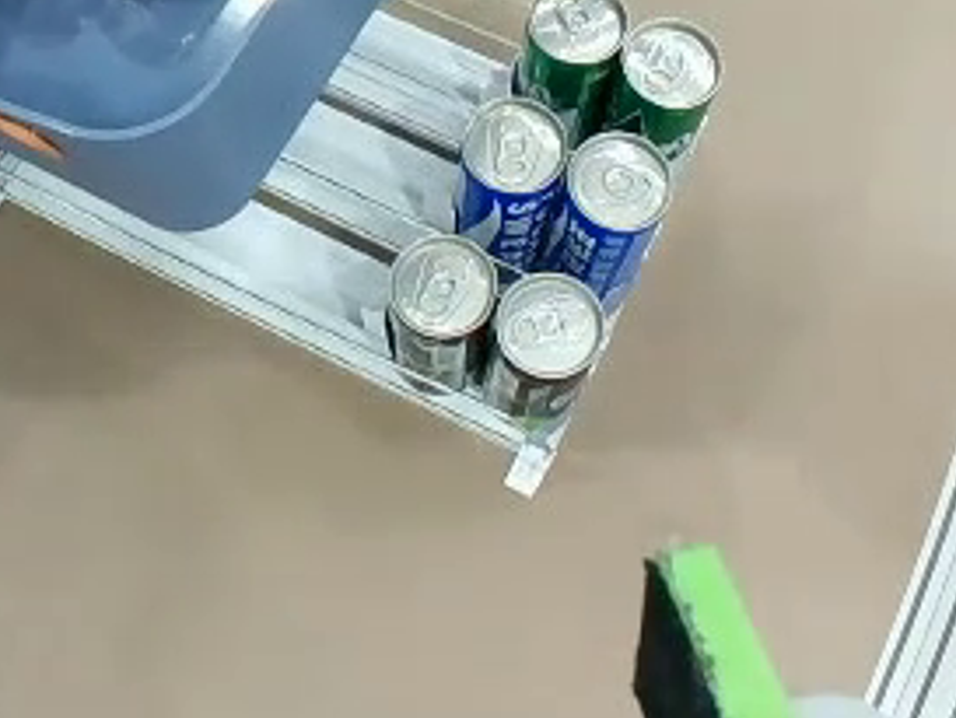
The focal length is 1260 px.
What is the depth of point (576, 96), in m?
0.64
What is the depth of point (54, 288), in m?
0.73
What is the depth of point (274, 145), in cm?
52.3
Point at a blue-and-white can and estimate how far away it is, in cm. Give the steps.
Location: (621, 176)
Edges: (566, 197), (652, 236)
Size in the image = √((652 - 566)² + (236 - 197)²) = 94 px
Real size ≈ 4.5 cm
Depth = focal length · real size / size in the image = 1260 · 4.5 / 94 = 60.3 cm
